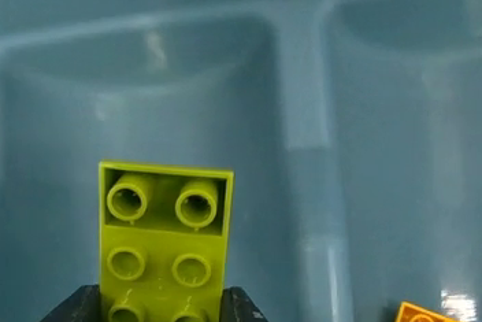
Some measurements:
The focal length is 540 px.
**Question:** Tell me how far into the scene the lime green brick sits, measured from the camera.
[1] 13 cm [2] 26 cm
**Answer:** 1

